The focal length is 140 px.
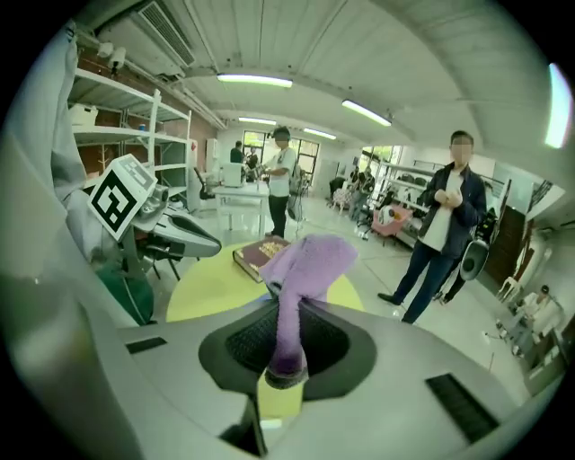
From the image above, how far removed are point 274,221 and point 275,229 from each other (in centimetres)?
13.2

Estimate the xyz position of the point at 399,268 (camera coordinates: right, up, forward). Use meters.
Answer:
(1.969, -0.664, 2.019)

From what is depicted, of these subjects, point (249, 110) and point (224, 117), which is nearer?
point (249, 110)

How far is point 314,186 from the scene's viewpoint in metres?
5.76

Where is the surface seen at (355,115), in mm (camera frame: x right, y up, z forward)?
(1730, 3110, 2748)

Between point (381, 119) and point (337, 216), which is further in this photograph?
point (337, 216)

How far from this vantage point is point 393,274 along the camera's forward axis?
184.8 centimetres

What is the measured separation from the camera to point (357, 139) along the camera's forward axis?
4.18m

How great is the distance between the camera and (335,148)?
512.6 centimetres

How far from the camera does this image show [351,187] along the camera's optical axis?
13.126 ft

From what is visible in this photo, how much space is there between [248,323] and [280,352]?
59 millimetres

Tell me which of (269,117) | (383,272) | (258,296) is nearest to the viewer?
(258,296)

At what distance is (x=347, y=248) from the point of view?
110 millimetres

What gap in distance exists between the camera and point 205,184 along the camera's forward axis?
247.8 cm

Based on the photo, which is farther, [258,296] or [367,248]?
[367,248]

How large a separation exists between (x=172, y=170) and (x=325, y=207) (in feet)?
15.04

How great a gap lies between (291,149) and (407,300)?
2.46 meters

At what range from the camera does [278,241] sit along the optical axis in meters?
0.62

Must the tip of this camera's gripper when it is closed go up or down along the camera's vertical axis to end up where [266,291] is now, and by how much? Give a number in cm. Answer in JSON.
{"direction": "down", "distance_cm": 14.3}

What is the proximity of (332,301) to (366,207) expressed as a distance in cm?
425.7

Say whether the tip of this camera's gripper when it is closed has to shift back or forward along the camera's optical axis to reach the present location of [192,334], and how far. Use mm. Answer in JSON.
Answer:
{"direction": "back", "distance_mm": 62}

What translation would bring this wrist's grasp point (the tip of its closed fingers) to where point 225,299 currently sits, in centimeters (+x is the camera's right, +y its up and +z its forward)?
(-19.0, -15.2, 25.2)

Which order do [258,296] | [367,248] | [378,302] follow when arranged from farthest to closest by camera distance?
1. [367,248]
2. [378,302]
3. [258,296]

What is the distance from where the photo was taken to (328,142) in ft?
16.43

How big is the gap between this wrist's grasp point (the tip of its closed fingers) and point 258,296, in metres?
0.34

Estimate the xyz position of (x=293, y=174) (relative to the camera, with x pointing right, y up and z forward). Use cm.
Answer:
(3.4, 70.9, 161.0)

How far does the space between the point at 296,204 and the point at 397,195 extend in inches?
133.18
